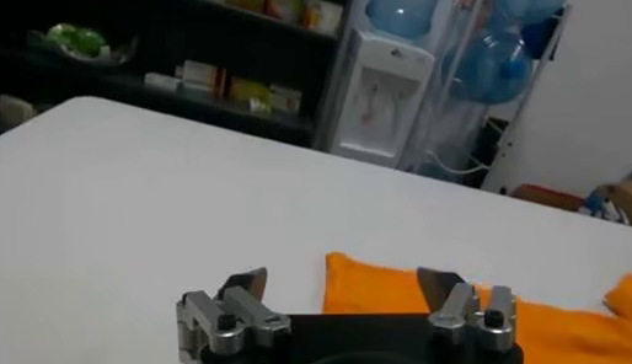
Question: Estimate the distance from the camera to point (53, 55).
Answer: 1.58 metres.

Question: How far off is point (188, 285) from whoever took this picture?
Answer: 0.31 metres.

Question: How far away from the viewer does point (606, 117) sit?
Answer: 1.99 metres.

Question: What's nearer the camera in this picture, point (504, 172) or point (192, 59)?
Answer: Point (192, 59).

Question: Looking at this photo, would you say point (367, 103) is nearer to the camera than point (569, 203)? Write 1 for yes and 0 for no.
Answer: 1

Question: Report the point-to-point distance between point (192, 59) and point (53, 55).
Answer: 0.53 metres.

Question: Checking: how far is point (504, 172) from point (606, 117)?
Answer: 0.56 metres.

